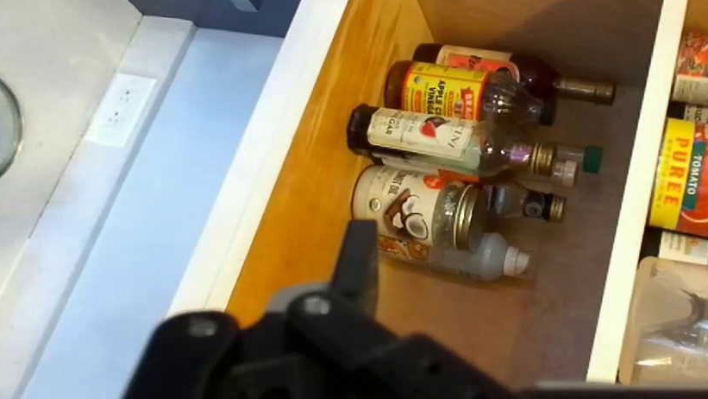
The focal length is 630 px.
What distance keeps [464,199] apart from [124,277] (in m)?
0.55

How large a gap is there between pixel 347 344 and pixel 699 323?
37.4 centimetres

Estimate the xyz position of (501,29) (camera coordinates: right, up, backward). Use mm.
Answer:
(179, 206, -746)

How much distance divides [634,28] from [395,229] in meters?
0.34

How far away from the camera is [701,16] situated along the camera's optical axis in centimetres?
59.4

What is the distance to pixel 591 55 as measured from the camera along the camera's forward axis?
73.1 cm

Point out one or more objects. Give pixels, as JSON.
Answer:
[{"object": "clear bowl", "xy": [678, 330]}]

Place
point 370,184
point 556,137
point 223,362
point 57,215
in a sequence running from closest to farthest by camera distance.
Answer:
point 223,362 < point 370,184 < point 556,137 < point 57,215

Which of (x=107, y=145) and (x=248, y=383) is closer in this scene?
(x=248, y=383)

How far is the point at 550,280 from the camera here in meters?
0.71

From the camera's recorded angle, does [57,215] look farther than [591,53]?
Yes

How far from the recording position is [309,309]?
0.379ft

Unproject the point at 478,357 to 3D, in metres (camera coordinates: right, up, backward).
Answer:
(0.142, -0.180, -0.714)

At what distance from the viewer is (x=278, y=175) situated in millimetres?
556

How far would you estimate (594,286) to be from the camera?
2.290 ft

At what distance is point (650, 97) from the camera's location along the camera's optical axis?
18.32 inches

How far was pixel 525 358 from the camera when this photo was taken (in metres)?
0.70

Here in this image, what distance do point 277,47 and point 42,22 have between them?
1.065ft
